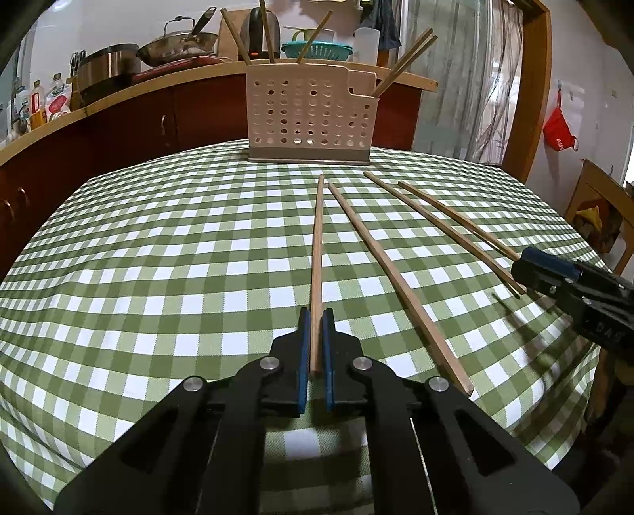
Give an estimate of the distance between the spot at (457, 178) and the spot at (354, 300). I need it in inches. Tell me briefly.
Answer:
About 13.5 inches.
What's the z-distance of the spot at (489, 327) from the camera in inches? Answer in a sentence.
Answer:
It's 5.2 inches away.
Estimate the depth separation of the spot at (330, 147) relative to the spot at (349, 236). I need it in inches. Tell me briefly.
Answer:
Roughly 4.8 inches.
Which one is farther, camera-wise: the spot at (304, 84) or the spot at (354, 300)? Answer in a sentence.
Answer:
It would be the spot at (304, 84).
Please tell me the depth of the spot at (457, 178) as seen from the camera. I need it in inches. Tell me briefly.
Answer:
About 14.0 inches from the camera.
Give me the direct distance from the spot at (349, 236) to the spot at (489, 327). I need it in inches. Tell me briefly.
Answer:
5.2 inches or so.
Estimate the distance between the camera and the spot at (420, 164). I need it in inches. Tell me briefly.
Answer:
Depth: 15.0 inches.
